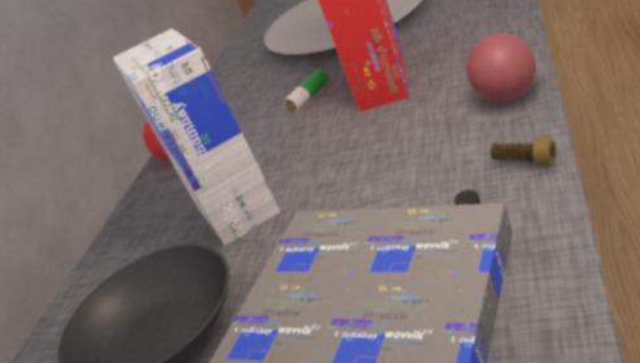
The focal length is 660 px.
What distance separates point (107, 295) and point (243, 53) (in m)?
0.550

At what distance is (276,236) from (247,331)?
0.149 m

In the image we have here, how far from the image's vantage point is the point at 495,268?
46.7cm

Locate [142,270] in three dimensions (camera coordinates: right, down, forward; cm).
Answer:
(-16.0, 8.0, 62.0)

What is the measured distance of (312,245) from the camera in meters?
0.547

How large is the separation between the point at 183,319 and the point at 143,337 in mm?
35

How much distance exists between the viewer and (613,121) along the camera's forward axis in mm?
1721

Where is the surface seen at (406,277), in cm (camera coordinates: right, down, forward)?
(6.2, 6.9, 47.8)

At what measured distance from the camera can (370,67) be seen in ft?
2.415

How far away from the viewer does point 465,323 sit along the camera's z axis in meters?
0.424

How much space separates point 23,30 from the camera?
3.389 ft

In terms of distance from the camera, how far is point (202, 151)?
23.65 inches

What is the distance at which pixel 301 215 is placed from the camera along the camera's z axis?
586mm

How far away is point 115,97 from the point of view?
121.3 cm

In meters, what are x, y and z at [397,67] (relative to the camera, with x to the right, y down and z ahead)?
(0.087, -0.127, 0.734)

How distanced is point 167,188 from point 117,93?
50.5 centimetres
